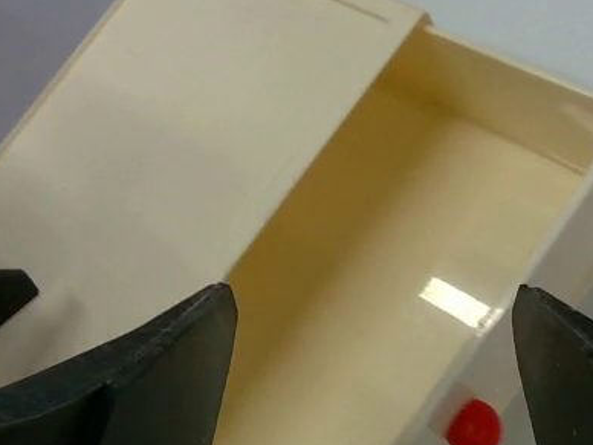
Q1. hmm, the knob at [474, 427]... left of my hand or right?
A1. right

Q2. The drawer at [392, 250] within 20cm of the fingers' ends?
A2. yes

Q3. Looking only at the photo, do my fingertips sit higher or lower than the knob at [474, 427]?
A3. higher

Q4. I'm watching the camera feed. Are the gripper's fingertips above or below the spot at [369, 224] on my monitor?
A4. below

